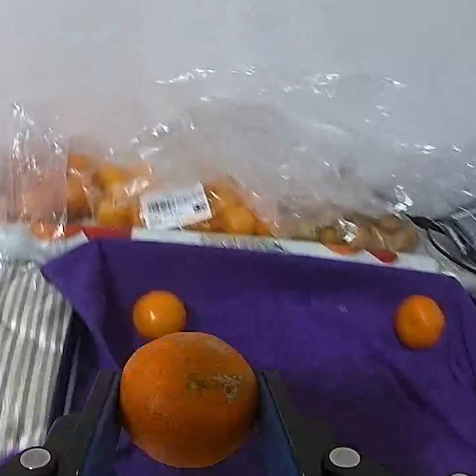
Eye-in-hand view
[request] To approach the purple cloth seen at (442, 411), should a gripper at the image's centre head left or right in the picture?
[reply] right
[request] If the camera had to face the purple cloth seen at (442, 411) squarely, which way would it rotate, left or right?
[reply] right
